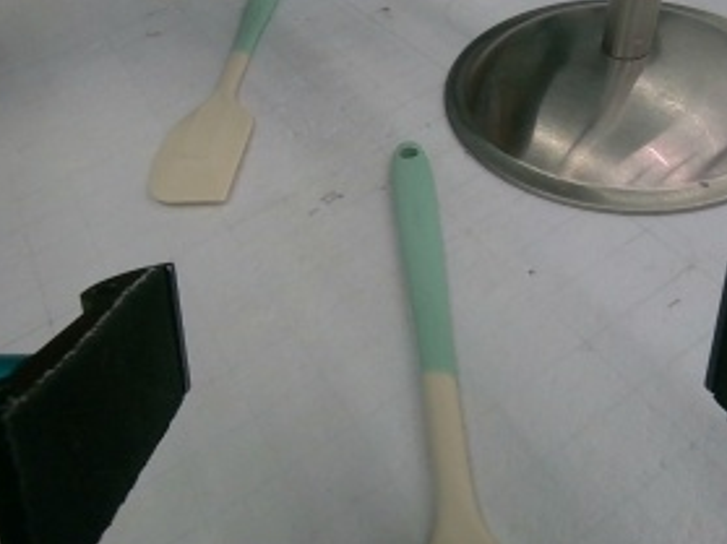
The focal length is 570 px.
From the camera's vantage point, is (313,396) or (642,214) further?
(642,214)

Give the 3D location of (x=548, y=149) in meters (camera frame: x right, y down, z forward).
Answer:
(0.072, -0.048, 0.216)

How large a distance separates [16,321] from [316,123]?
5.64 inches

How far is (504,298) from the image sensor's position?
0.184 meters

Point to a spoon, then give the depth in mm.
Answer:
(431, 329), 175 mm

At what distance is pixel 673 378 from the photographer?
15.8 centimetres

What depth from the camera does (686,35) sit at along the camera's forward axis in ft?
0.797

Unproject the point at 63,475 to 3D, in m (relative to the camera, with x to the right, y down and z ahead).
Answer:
(-0.033, 0.022, 0.064)

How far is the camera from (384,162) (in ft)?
0.768

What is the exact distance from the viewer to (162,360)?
85mm

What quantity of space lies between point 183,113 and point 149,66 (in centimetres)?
5.7

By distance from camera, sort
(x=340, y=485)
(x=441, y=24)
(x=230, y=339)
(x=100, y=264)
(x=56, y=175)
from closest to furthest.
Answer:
(x=340, y=485) → (x=230, y=339) → (x=100, y=264) → (x=56, y=175) → (x=441, y=24)

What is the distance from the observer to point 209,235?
0.732ft

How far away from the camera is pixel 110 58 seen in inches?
12.75

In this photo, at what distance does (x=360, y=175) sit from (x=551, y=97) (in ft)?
0.278

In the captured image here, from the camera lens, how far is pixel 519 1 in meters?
0.297

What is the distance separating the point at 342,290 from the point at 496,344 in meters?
0.055

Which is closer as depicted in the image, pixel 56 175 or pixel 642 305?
pixel 642 305
